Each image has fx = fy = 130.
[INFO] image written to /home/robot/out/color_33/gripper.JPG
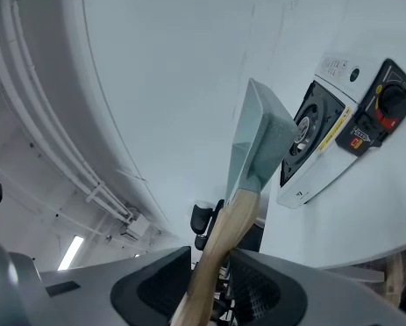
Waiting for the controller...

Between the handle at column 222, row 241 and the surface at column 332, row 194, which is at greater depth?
The surface at column 332, row 194
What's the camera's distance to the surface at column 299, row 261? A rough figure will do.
0.2 metres
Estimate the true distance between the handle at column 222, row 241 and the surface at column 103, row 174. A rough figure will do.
3.5 metres
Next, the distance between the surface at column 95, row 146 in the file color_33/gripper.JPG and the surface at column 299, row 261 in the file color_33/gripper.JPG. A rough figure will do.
2.6 metres
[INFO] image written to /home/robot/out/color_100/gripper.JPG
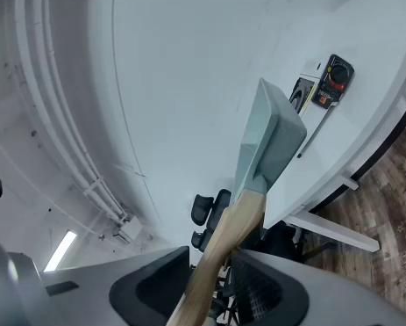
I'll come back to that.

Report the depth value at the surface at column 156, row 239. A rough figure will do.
5.1 metres
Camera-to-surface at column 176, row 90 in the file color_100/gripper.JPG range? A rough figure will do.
0.9 metres
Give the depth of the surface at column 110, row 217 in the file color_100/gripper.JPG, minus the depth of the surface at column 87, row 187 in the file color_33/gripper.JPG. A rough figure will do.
1.1 metres
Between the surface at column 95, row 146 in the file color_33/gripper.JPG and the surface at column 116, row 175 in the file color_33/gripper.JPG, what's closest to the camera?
The surface at column 95, row 146 in the file color_33/gripper.JPG
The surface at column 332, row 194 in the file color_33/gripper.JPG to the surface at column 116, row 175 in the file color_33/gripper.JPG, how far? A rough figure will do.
2.9 metres
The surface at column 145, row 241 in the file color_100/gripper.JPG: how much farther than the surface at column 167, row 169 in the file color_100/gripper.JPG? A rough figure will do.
3.2 metres
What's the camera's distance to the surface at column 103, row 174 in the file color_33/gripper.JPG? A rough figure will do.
2.7 metres
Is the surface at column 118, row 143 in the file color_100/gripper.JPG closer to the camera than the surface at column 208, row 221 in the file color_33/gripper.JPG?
No
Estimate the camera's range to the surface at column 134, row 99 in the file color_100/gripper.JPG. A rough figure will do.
1.1 metres
